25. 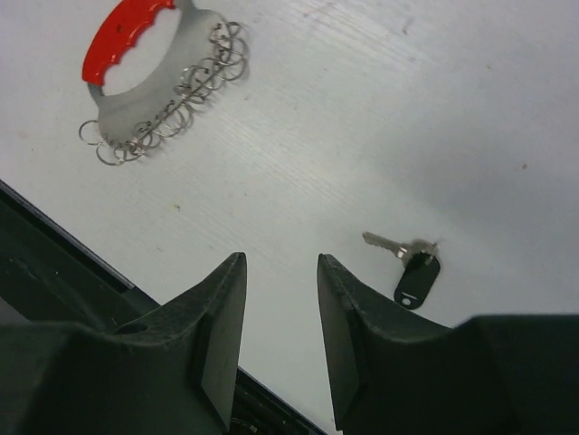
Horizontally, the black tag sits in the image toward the right.
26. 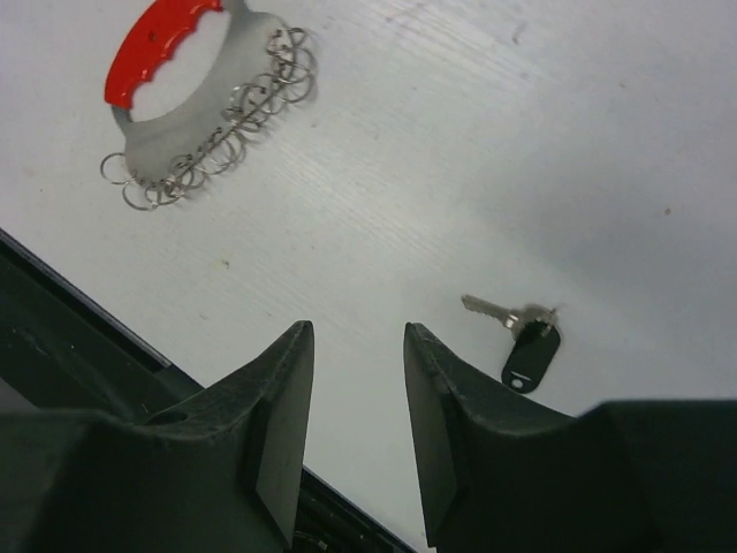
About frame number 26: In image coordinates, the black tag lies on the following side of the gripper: right.
